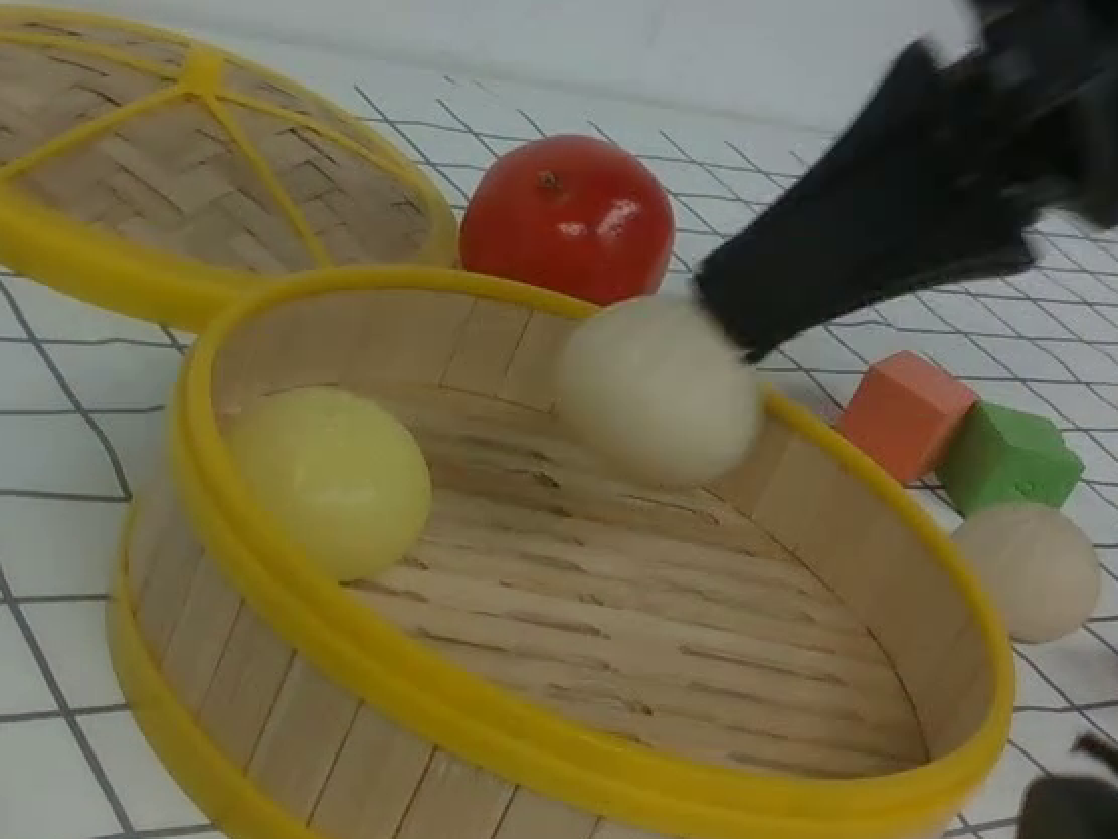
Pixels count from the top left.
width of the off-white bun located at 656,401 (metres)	0.06
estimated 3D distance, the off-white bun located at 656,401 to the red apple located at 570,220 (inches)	6
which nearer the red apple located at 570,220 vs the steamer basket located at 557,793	steamer basket
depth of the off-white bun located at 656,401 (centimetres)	48
